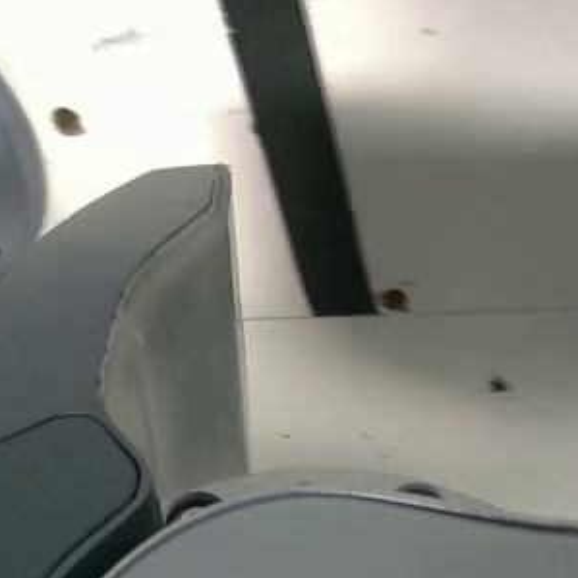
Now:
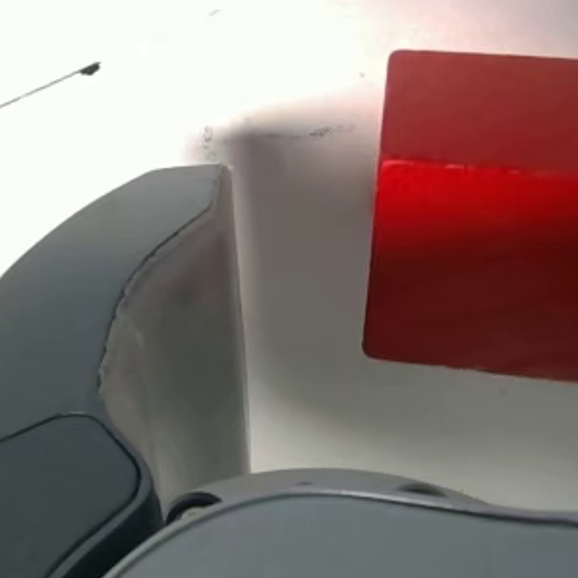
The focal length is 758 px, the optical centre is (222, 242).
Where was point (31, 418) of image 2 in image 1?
on the gripper
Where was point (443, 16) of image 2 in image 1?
out of view
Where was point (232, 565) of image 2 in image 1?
on the gripper
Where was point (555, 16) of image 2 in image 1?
out of view
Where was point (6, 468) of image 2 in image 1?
on the gripper
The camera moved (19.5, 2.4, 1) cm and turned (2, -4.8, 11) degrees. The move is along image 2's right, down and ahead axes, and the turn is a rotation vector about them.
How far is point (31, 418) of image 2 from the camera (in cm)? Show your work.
Same point in image 1: it moves with the camera, so can't triangulate
Estimated depth ≈ 7.5 cm
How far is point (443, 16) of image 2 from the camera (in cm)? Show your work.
Same point in image 1: out of view, so can't triangulate
Estimated depth ≈ 13.1 cm
